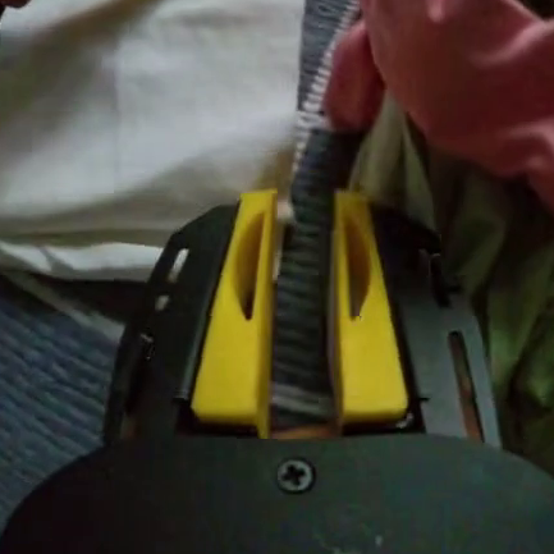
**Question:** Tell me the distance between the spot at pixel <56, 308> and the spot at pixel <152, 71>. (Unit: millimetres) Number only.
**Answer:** 158

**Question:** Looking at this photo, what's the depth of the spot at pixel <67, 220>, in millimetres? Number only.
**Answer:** 185

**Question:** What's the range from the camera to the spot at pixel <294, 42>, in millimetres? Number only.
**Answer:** 216

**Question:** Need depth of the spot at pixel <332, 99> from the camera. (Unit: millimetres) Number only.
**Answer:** 176

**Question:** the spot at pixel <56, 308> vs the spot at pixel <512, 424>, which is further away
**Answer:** spot at pixel <56, 308>

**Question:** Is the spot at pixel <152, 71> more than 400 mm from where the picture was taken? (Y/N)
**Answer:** N.

